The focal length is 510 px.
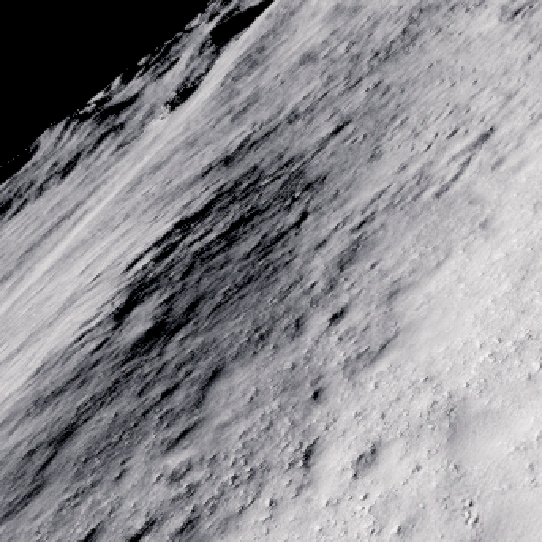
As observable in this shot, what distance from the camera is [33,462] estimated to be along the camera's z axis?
11.4 metres

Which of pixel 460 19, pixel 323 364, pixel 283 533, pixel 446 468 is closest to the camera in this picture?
pixel 446 468

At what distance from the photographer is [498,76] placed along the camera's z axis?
17234 mm

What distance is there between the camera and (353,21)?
4601 centimetres

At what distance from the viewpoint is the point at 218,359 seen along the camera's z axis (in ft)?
37.2

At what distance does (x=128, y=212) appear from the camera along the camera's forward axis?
3477 centimetres

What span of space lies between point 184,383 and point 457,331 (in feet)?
19.9

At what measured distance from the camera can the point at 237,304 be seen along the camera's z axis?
13472 millimetres

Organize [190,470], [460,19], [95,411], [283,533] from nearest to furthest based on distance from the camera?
[283,533] → [190,470] → [95,411] → [460,19]

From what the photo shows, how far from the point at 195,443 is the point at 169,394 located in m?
2.26

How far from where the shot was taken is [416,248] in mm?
11014

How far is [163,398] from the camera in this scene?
10973 mm

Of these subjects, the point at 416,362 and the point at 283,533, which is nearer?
the point at 283,533

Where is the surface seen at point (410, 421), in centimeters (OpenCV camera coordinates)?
(177, 196, 663)

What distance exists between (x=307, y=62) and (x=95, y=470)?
41316 mm

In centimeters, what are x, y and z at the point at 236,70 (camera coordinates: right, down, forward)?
(-542, -2917, 7528)

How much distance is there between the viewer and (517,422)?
18.4 feet

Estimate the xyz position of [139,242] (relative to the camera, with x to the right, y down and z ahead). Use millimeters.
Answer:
(-6599, -1366, 24756)

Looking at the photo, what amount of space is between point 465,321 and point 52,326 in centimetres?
1784

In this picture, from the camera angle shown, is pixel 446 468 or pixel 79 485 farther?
pixel 79 485

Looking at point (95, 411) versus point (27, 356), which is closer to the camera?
point (95, 411)

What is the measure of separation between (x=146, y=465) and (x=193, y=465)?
1.26 meters

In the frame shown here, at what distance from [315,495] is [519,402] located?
8.87 ft
